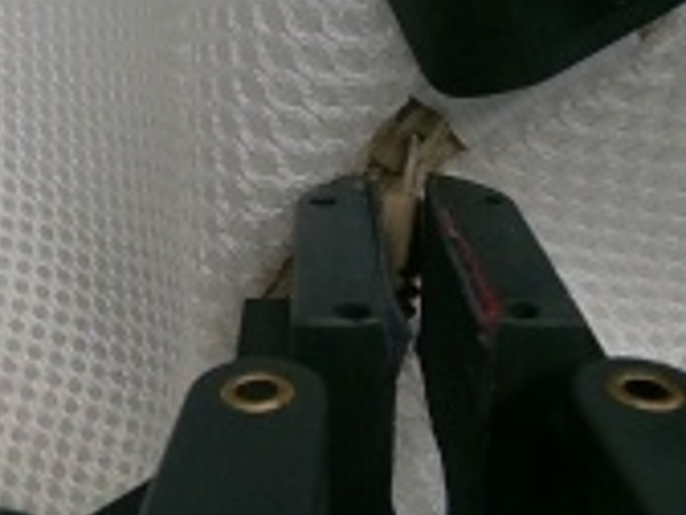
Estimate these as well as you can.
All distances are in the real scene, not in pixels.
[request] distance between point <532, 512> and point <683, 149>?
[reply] 3.0 inches
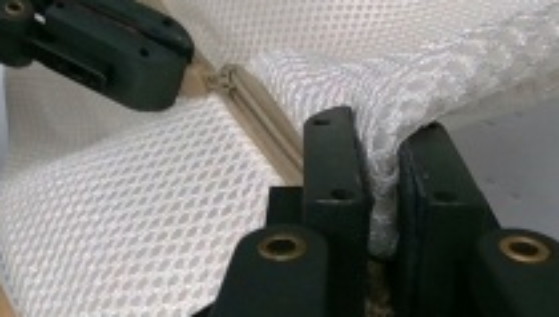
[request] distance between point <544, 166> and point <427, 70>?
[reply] 4.8 inches
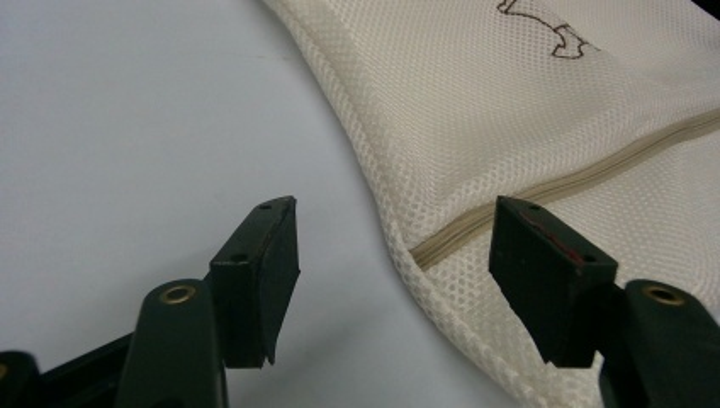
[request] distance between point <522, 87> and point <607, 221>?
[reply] 3.9 inches
